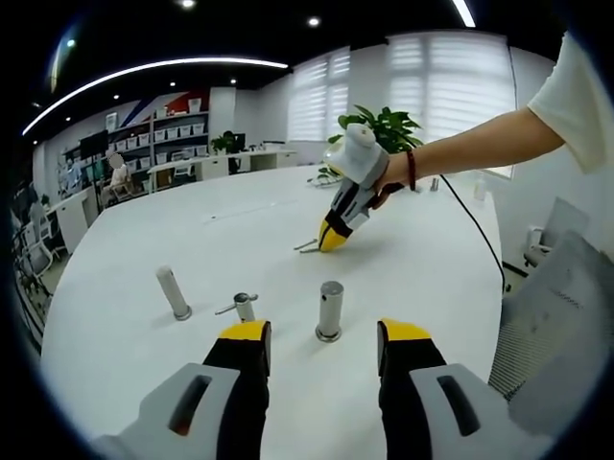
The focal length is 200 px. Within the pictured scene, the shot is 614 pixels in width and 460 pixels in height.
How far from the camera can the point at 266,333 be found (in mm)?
89

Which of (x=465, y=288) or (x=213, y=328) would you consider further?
(x=465, y=288)

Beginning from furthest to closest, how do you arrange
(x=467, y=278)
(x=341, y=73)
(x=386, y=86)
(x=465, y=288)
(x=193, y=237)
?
(x=341, y=73), (x=386, y=86), (x=193, y=237), (x=467, y=278), (x=465, y=288)

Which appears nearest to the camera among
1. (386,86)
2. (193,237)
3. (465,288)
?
(465,288)

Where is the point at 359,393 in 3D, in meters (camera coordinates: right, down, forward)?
(0.032, 0.135, 0.130)

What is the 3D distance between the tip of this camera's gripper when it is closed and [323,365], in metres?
0.07

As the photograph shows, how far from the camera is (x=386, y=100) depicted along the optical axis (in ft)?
7.21

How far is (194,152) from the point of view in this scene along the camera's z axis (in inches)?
155.04

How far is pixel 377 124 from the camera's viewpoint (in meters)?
0.76

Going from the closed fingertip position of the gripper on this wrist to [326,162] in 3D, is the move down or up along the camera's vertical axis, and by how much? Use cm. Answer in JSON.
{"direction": "up", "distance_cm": 15.6}

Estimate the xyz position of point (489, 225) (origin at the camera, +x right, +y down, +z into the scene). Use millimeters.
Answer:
(584, -27, 523)

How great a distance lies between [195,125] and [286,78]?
95.66 inches

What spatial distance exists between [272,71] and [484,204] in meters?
5.14

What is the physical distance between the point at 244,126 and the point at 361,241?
5539 millimetres

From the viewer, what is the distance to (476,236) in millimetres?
431

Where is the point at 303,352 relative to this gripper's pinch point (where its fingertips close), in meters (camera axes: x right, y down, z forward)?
(-0.020, 0.055, 0.054)

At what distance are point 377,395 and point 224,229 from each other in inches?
15.69

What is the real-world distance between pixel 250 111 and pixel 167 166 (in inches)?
128.43

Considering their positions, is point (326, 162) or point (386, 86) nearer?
point (326, 162)

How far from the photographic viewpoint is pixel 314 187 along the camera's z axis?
0.76 meters

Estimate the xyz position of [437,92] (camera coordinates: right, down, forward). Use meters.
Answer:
(1.367, -1.651, 1.646)

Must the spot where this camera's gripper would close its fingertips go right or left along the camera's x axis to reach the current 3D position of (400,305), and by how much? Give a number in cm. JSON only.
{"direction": "right", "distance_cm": 9.6}

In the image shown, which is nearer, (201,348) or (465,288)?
(201,348)

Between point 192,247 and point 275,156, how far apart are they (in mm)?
3061

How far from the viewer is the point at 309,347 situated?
175mm

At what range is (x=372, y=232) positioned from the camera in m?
0.42

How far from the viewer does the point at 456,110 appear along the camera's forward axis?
1579mm
